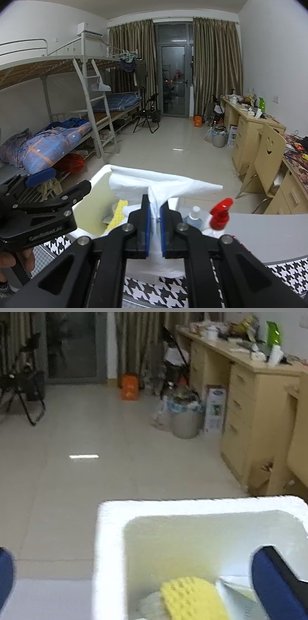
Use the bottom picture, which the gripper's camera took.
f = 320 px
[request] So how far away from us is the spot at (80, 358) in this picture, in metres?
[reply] 3.512 metres
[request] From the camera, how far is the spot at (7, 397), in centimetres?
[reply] 300.6 centimetres
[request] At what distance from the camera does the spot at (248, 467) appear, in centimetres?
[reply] 183.7 centimetres
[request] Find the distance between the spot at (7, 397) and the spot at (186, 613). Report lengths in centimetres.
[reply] 327.1 centimetres
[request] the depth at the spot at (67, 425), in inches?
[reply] 102.9 inches
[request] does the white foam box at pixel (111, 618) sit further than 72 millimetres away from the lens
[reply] Yep
